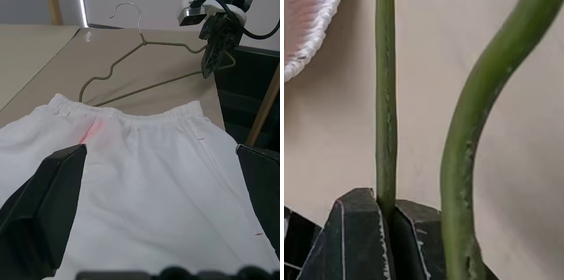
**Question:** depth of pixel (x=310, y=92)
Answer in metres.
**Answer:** 0.197 m

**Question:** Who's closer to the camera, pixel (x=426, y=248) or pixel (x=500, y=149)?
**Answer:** Pixel (x=426, y=248)

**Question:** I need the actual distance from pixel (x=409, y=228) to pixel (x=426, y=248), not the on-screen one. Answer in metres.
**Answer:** 0.006 m

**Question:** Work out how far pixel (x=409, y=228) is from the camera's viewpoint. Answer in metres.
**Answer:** 0.071 m

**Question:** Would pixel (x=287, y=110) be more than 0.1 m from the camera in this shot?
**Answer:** Yes

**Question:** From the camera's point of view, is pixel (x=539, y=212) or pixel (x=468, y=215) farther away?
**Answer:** Pixel (x=539, y=212)

